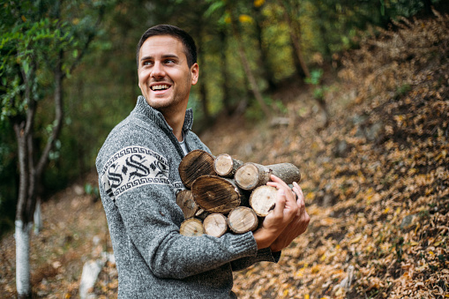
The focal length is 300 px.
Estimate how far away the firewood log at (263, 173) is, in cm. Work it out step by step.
Opposite edges: (234, 176), (300, 176)
True size ≈ 39.5 cm
Size in the image = 300 - 234 = 66 px
Depth = focal length · true size / size in the image = 300 · 39.5 / 66 = 179.5 cm
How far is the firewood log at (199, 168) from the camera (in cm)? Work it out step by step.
Opposite edges: (180, 177), (214, 157)
True size ≈ 23.0 cm
Size in the image = √((214 - 180)² + (177 - 157)²) = 39 px
Depth = focal length · true size / size in the image = 300 · 23.0 / 39 = 176.9 cm
